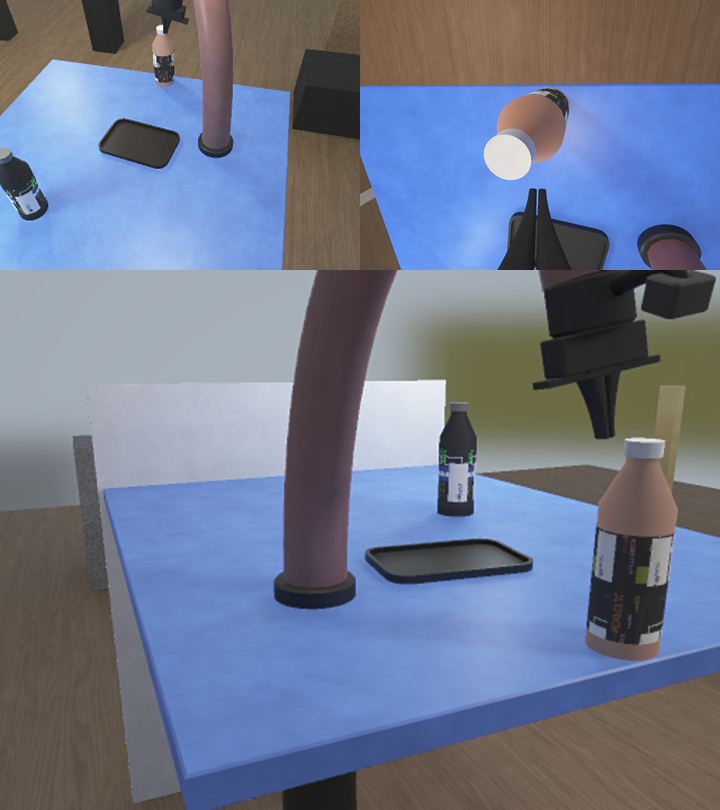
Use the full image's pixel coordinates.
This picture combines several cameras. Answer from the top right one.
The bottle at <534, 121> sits 5.2 centimetres from the gripper's fingertips.
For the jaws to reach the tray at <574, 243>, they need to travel 6.6 centimetres right, 25.2 centimetres down and 14.7 centimetres forward.
